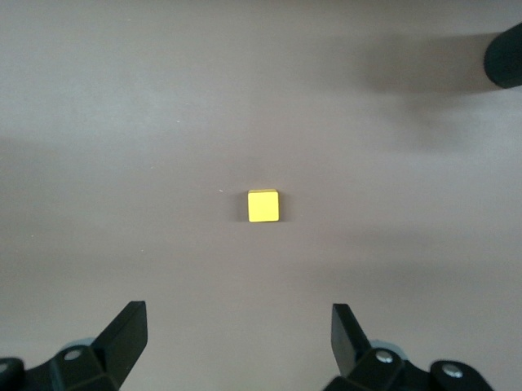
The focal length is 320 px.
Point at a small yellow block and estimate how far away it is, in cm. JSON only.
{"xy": [263, 201], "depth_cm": 52.6}
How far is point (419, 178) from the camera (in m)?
0.568
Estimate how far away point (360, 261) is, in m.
0.590
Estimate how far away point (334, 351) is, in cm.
14.5
